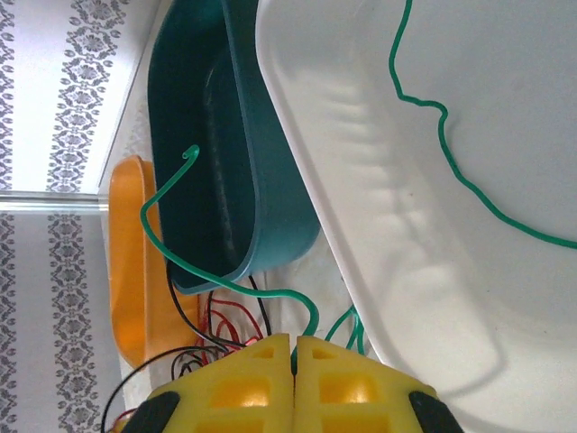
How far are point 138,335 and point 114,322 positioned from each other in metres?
0.04

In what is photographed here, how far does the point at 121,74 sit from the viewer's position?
2.023 ft

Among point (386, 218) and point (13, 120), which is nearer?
point (386, 218)

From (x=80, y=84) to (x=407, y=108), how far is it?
0.62 m

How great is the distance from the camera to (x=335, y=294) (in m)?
0.24

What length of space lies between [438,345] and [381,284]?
1.30 inches

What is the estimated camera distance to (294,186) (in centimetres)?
22.4

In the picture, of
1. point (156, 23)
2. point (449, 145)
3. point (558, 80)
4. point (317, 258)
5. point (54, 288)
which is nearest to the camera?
point (558, 80)

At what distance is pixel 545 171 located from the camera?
0.15 m

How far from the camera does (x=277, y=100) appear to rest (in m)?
0.19

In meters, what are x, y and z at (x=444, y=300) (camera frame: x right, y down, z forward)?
(0.073, 0.038, 0.166)

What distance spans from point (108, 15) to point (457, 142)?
0.56m

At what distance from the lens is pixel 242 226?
1.092ft

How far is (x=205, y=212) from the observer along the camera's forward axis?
0.34 metres

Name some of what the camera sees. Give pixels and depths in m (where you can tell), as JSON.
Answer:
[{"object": "green cable", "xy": [262, 290]}, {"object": "white tray", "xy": [379, 225], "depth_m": 0.172}]

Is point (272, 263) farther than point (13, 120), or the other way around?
point (13, 120)

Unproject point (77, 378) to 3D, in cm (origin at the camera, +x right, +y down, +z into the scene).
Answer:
(-43.2, 32.4, 72.0)

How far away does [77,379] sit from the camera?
718mm
